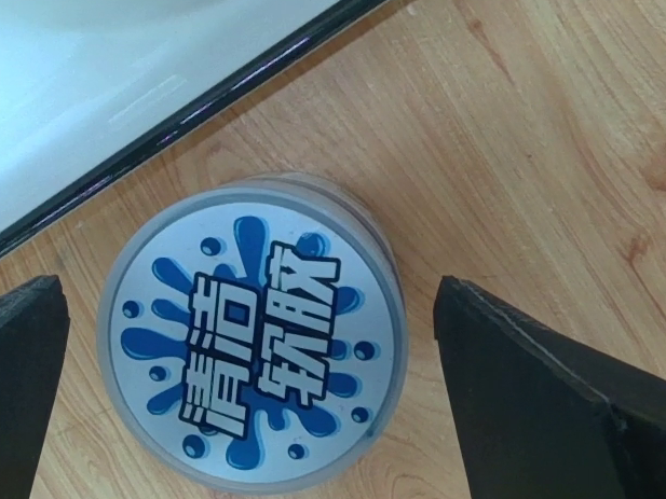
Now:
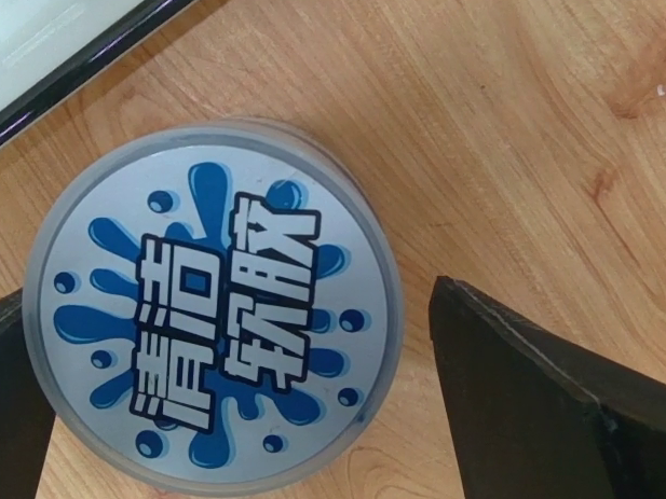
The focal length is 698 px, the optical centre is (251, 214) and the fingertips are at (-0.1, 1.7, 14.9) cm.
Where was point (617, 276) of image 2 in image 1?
[649, 333]
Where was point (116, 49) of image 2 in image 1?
[207, 111]
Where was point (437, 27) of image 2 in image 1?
[490, 101]
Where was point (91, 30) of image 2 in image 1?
[186, 97]
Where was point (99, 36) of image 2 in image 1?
[193, 101]
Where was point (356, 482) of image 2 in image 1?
out of view
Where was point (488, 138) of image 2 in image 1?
[532, 201]
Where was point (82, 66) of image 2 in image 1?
[177, 125]
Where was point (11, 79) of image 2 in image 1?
[115, 133]
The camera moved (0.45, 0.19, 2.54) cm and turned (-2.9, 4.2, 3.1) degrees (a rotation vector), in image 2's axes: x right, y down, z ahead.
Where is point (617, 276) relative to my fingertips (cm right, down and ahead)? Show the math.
Match in image 1: (649, 333)
Lens distortion: small
Without the rotation = (649, 333) rotated by (2.9, -4.2, -3.1) degrees = (586, 274)
Disparity in x = 586 - 617 = -31 px
Pixels from centre = 586 - 251 = 335 px
Depth = (focal length * move right - pixels from centre * move ahead) / disparity = (698 * 0.45 - 335 * 2.54) / (-31) = (314.1 - 850.9) / (-31) = -536.8 / (-31) = 17.3 cm
Right of the camera = (x - centre x) * depth / focal length = (617 - 251) * 17.3 / 698 = 9.1 cm
Down from the camera = (y - centre y) * depth / focal length = (276 - 214) * 17.3 / 698 = 1.5 cm
Offset = (right, down, depth) - fingertips = (9.1, 1.5, 17.3) - (-0.1, 1.7, 14.9) = (9.2, -0.2, 2.4) cm
Between the fingers? no
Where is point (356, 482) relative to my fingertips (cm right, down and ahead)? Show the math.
Match in image 1: out of view, so can't triangulate
Depth ≈ 19.2 cm
Right of the camera = (x - centre x) * depth / focal length = (356 - 251) * 19.2 / 698 = 2.9 cm
Down from the camera = (y - centre y) * depth / focal length = (482 - 214) * 19.2 / 698 = 7.4 cm
Offset = (right, down, depth) - fingertips = (2.9, 7.4, 19.2) - (-0.1, 1.7, 14.9) = (3.0, 5.7, 4.3) cm
Between the fingers? no
